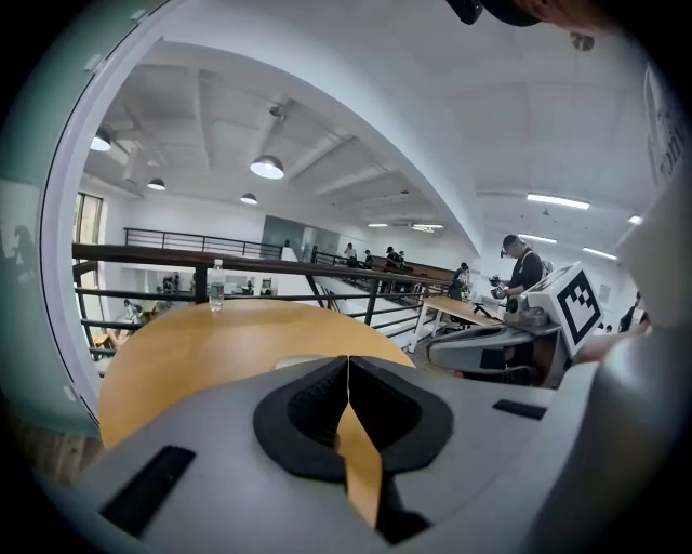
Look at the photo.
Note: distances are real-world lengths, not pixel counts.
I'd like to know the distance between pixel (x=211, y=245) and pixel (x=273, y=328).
It's about 601.6 centimetres.

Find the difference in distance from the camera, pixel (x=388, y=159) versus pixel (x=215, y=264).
Close to 97.1 centimetres.

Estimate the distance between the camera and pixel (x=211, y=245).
Looks like 459.8 centimetres.

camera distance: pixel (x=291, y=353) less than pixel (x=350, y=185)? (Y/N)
Y

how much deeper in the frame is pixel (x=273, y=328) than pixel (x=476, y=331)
Approximately 46.6 centimetres.

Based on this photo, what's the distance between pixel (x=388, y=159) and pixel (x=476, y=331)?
Looks like 199.2 centimetres.

